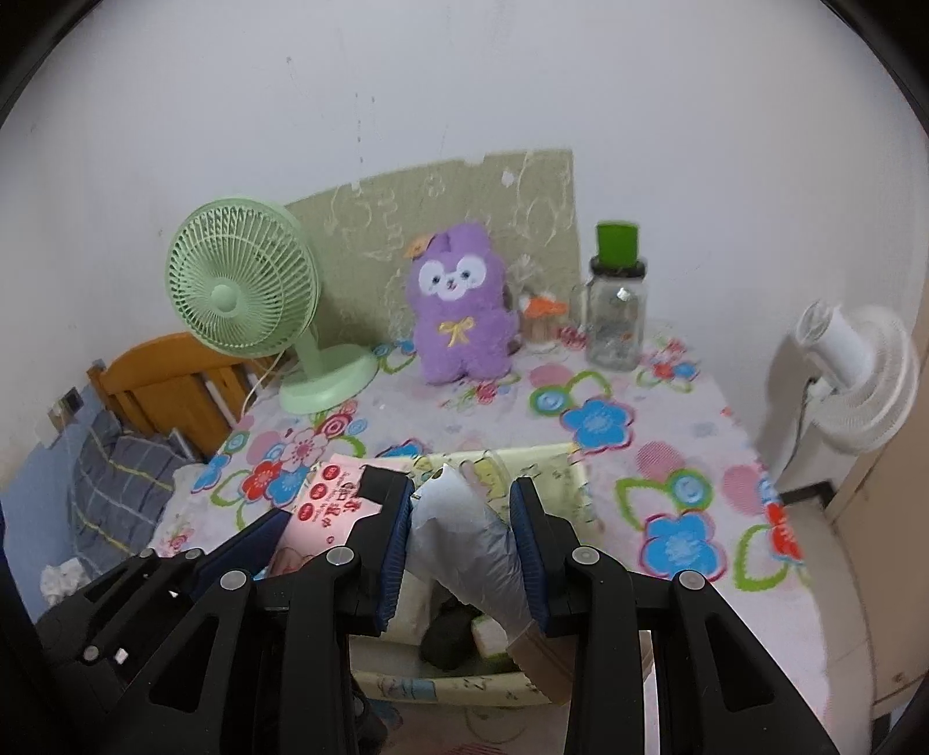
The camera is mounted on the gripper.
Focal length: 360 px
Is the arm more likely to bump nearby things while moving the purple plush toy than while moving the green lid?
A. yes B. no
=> A
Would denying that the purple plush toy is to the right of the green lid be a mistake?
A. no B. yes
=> A
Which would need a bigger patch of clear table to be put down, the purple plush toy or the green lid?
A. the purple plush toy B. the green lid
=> A
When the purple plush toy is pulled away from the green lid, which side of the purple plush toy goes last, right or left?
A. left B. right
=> B
